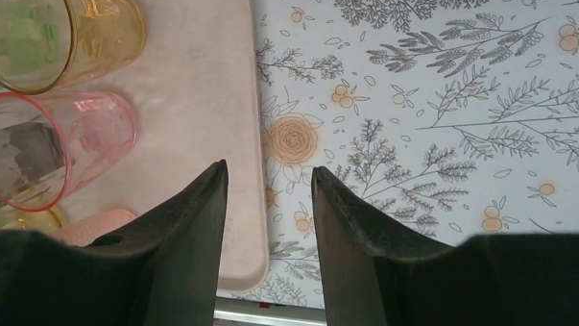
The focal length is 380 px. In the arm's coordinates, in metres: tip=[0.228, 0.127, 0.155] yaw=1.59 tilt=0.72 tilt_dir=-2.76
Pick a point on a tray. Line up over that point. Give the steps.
Tray: at (189, 87)
Where the gripper would land: (328, 113)
Offset right in the picture: about -0.113 m
Offset up in the picture: about 0.016 m
Picture right, in the arm's axes = (cos(yaw), sin(yaw)) = (cos(1.59), sin(1.59)) = (-0.019, 1.000)
Picture up, in the arm's axes = (-sin(yaw), cos(yaw)) = (-1.000, -0.019)
Move = offset right * picture right + offset up * picture up = -0.113 * (-0.019, 1.000) + 0.016 * (-1.000, -0.019) = (-0.014, -0.113) m
Target = tip + move = (0.228, 0.127) + (-0.014, -0.113) = (0.214, 0.014) m
Distance to move = sqrt((-0.014)^2 + (-0.113)^2) = 0.114 m
Lined up already (within 0.02 m)? 0.114 >= 0.02, so no
